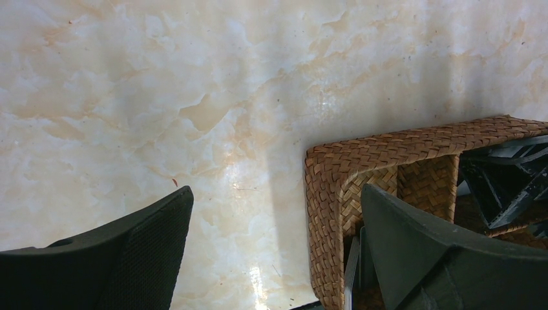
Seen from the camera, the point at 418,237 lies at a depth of 0.088 meters.
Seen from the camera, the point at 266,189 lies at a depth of 0.283 meters.
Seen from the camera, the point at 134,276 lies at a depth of 0.087 meters.
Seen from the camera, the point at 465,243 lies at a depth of 0.072 meters.
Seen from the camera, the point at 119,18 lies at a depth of 0.216 meters.
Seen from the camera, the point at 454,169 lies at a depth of 0.233 meters.
